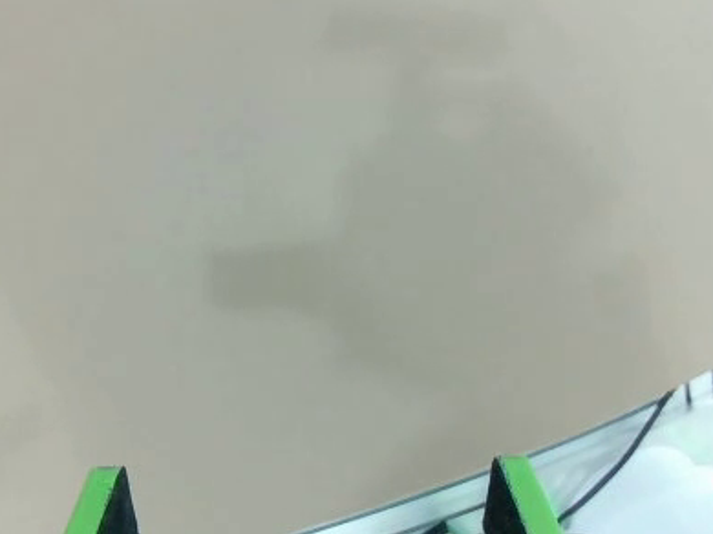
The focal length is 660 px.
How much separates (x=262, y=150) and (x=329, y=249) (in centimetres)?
5.7

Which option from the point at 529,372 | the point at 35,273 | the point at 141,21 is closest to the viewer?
the point at 141,21

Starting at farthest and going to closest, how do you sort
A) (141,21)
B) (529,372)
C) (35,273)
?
(529,372)
(35,273)
(141,21)

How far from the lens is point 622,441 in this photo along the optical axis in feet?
1.650

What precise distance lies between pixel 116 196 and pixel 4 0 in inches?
4.53

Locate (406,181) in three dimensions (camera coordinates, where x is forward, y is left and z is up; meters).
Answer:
(0.315, -0.024, 0.041)

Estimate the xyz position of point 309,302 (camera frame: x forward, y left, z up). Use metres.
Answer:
(0.323, 0.023, -0.017)

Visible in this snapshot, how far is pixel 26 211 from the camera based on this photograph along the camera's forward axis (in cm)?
29.7

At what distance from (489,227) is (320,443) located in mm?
141

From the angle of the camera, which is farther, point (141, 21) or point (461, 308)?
point (461, 308)

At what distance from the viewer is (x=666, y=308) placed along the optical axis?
346 millimetres

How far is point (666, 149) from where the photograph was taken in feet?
1.066

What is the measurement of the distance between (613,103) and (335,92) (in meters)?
0.142

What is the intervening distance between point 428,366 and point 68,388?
0.617 feet

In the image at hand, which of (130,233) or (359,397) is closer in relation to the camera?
(130,233)

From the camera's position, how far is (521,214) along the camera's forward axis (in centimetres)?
32.4

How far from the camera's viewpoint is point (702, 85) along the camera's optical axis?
1.047 feet

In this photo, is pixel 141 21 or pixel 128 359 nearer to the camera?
pixel 141 21

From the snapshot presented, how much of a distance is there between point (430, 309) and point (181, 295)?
123mm

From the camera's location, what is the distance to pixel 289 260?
1.040 ft

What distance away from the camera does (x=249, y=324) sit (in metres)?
0.322

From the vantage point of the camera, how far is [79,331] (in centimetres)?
31.3

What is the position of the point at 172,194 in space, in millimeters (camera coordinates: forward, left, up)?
(304, 86, 35)
